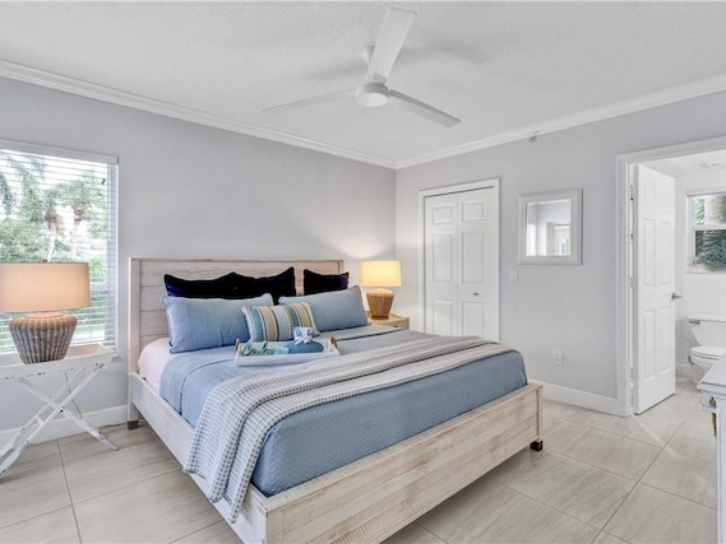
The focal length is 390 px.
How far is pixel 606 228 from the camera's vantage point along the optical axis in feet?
10.6

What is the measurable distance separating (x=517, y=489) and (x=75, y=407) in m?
2.71

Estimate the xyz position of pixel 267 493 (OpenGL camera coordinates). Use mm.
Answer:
(-337, -778, -1368)

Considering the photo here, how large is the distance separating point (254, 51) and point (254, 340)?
5.79 ft

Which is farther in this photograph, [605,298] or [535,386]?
[605,298]

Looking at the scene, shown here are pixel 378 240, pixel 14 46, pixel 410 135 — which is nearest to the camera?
pixel 14 46

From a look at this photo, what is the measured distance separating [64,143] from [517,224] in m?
3.70

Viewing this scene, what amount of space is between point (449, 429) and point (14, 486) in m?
2.32

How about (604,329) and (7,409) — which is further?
(604,329)

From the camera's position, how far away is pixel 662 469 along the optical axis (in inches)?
92.7

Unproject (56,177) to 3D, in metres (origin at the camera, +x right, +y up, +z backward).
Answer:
(-2.09, 0.64, -2.61)

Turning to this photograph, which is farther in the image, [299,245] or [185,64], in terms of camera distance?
[299,245]

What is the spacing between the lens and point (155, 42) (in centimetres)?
216

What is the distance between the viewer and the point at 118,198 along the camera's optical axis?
283 cm

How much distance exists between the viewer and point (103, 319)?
2.83 metres

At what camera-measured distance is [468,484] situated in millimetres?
2077

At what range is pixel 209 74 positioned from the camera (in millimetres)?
2539

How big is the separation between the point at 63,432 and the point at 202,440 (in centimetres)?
172

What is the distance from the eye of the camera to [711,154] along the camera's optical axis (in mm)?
3442

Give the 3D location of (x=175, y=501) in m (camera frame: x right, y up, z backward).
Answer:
(-0.95, -1.16, -1.95)

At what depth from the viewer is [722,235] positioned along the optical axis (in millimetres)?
4004

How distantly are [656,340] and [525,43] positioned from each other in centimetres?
272

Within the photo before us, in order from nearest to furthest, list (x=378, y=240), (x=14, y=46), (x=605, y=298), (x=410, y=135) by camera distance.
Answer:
(x=14, y=46)
(x=605, y=298)
(x=410, y=135)
(x=378, y=240)
